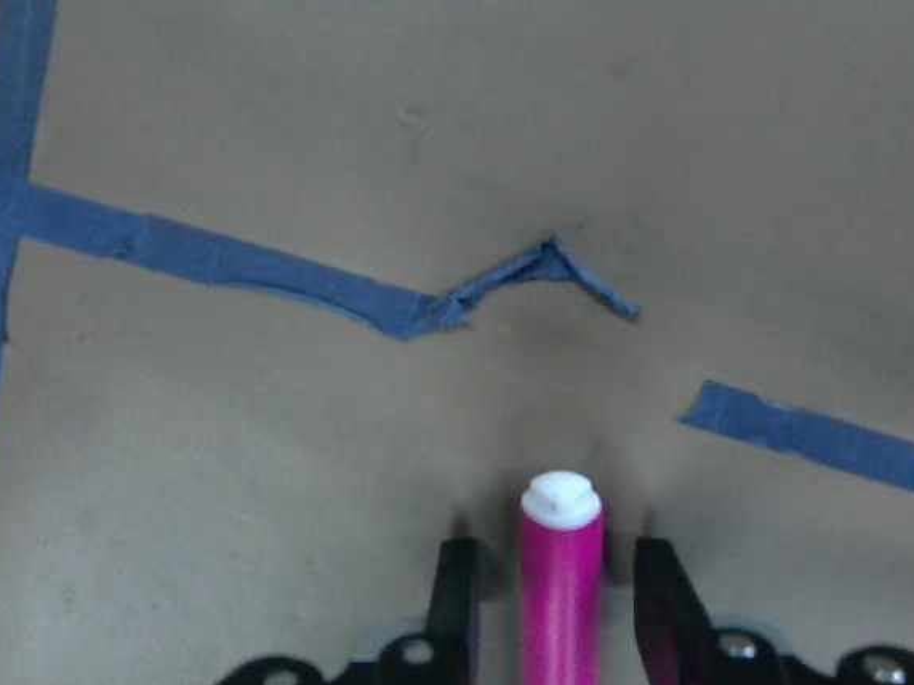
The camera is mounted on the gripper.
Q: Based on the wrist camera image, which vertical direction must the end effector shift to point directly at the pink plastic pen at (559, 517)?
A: Up, in its own frame.
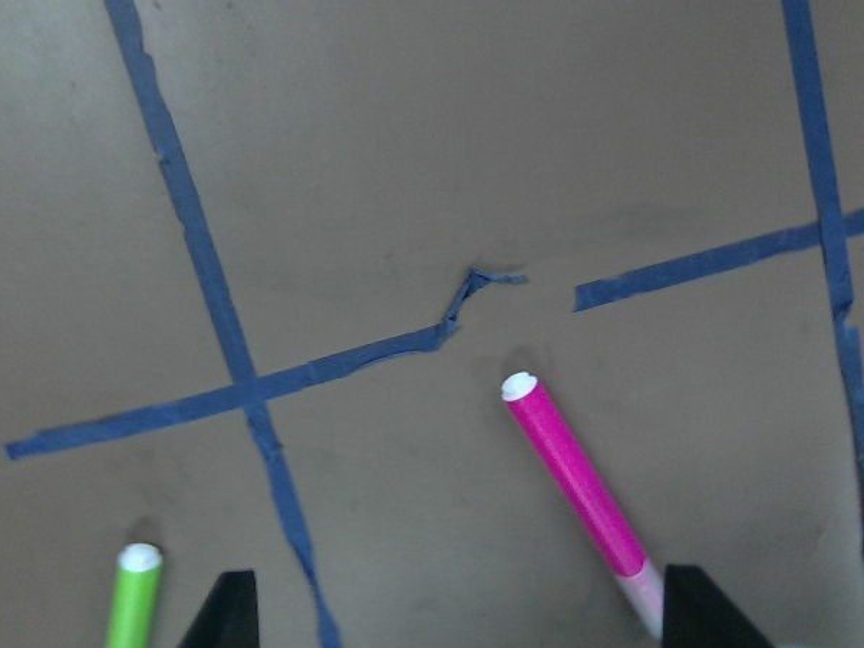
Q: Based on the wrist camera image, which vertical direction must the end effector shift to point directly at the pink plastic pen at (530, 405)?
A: Up, in its own frame.
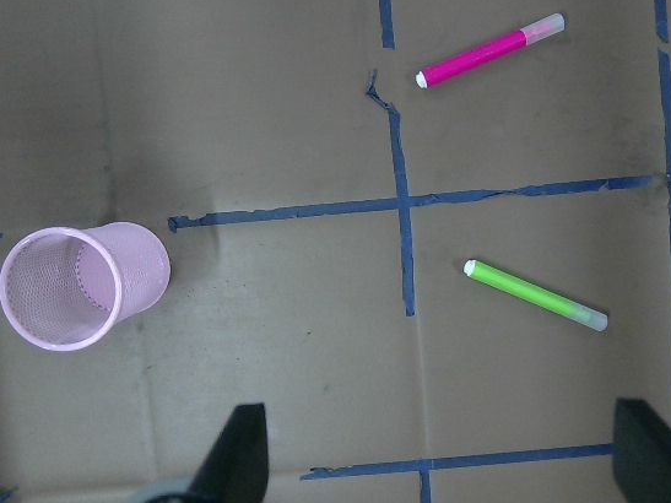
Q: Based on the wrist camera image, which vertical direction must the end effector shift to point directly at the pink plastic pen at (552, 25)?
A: Up, in its own frame.
